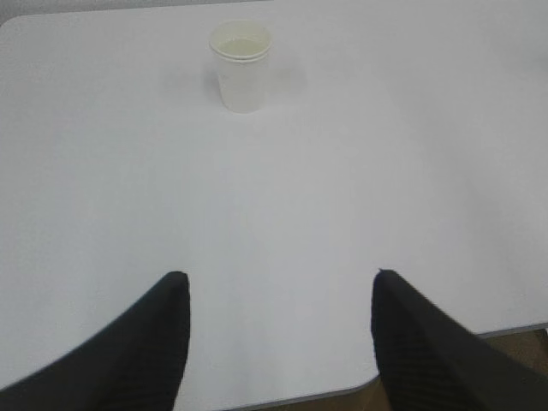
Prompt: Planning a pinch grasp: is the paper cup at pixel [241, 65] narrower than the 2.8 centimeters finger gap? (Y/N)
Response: N

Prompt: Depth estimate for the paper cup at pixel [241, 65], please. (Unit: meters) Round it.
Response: The camera is 0.45 meters from the paper cup at pixel [241, 65].

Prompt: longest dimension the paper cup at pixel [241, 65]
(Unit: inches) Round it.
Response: Around 4 inches, longest side.

